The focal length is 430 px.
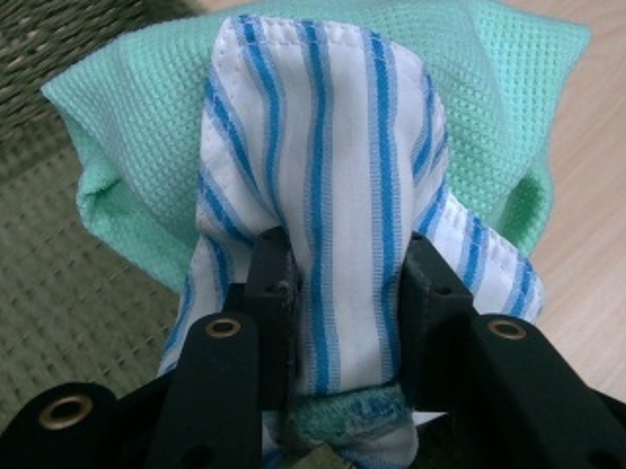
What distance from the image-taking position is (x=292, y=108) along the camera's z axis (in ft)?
0.293

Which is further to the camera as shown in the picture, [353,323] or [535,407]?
[353,323]

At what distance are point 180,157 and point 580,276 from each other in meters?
0.280

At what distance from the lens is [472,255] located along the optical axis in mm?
105

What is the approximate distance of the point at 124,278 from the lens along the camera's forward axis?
0.899 feet

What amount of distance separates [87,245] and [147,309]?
0.064 meters

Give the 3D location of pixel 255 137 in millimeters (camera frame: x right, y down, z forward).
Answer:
(-13, -21, 94)

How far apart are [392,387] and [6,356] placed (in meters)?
0.274

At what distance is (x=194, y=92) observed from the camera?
0.328 feet

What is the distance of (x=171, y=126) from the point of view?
0.101 metres

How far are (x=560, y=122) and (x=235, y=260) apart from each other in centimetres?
31.2

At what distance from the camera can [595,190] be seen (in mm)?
305

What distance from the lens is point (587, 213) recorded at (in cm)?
29.9

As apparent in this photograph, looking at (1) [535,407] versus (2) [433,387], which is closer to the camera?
(1) [535,407]

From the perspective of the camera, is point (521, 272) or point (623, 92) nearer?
point (521, 272)

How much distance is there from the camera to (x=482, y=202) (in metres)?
0.116

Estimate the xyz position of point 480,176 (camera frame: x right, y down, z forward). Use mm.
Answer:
(44, -15, 112)

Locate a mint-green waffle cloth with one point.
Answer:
(491, 88)
